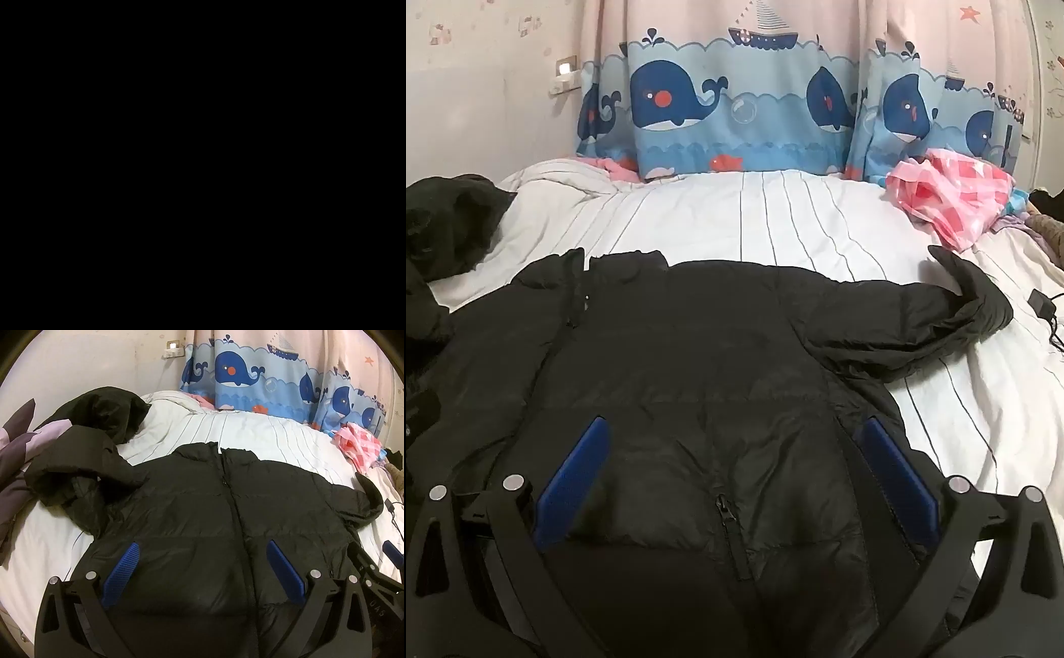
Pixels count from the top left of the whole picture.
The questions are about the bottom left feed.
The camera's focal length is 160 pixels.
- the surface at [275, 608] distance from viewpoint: 0.127 metres
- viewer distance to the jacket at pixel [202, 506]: 0.255 metres
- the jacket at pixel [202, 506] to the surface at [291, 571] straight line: 0.192 metres
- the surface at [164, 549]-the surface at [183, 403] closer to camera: the surface at [164, 549]
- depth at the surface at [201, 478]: 0.322 metres
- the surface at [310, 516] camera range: 0.240 metres
